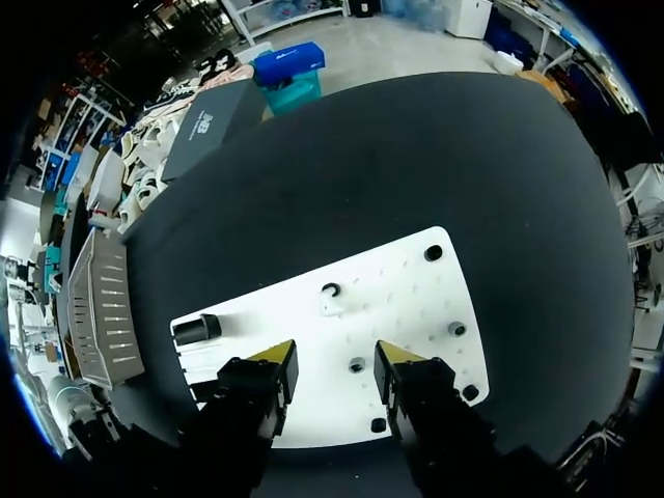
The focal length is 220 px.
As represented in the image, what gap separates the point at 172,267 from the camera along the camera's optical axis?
0.211 meters

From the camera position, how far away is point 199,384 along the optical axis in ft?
0.498

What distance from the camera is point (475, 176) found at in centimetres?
16.3

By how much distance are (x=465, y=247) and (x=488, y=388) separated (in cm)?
12.7

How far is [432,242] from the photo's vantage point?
0.156 metres

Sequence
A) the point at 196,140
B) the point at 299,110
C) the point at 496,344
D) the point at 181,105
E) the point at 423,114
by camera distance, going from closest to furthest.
1. the point at 496,344
2. the point at 423,114
3. the point at 299,110
4. the point at 196,140
5. the point at 181,105

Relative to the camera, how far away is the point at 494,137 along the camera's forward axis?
6.41 inches

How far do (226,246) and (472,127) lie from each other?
28.7cm

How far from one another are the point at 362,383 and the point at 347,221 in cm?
13.2

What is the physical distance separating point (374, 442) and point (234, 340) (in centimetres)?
16.0

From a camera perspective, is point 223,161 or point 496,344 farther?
point 223,161

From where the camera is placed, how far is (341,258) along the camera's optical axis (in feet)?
0.574

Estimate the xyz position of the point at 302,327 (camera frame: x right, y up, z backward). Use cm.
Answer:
(-2.7, -5.3, -16.6)

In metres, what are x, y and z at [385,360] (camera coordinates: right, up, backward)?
(0.023, -0.047, -0.093)

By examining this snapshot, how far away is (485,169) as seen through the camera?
0.162 metres

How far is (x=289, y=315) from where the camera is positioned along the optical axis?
0.552 feet

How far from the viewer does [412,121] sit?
180 millimetres

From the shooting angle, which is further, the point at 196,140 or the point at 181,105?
the point at 181,105

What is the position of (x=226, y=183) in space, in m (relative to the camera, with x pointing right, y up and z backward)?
(-0.121, 0.086, -0.209)

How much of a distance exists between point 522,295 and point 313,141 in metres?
0.247

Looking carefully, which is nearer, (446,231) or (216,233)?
(446,231)

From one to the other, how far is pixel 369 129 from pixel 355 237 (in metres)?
0.113

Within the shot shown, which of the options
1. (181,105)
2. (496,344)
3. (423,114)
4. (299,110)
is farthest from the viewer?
(181,105)
